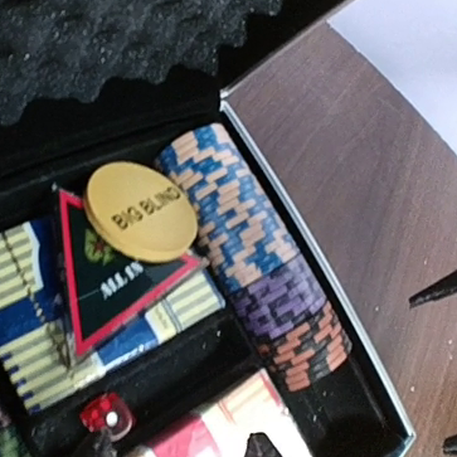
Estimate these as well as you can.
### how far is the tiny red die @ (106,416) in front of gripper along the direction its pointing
4.1 centimetres

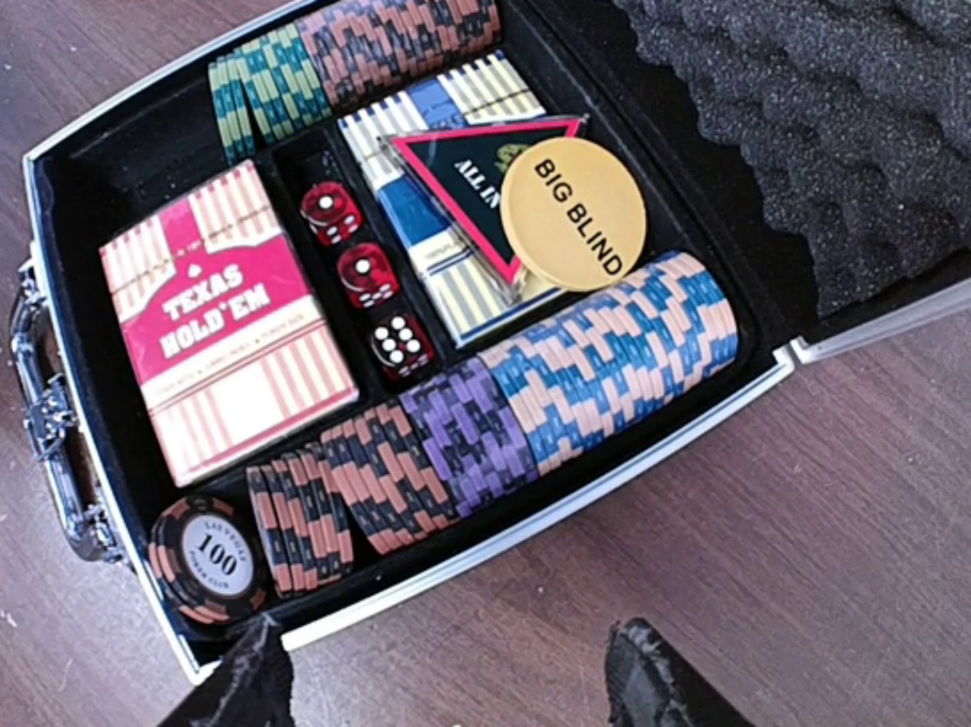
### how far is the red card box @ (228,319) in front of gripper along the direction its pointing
10.4 centimetres

